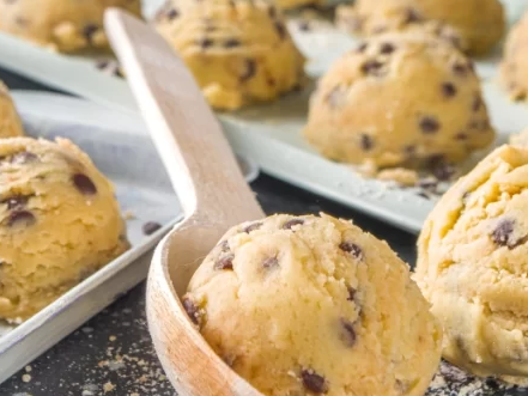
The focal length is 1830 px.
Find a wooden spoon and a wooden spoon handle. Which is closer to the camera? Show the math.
Wooden spoon: pixel (186, 251), depth: about 35.3 cm
Wooden spoon handle: pixel (181, 126), depth: about 39.8 cm
Comparison: 35.3 < 39.8
Closer: wooden spoon
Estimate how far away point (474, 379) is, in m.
0.358
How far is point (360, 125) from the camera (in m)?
0.459
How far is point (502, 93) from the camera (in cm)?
51.5
